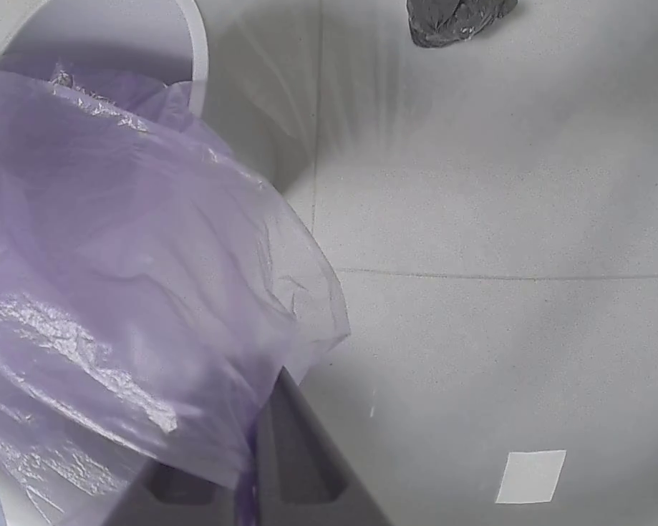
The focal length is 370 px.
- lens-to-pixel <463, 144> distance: 37.8 cm
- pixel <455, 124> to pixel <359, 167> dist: 11.3 cm
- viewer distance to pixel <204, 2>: 40.5 cm
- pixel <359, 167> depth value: 39.5 cm
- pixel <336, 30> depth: 38.7 cm
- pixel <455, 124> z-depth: 37.8 cm
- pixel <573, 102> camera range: 35.5 cm
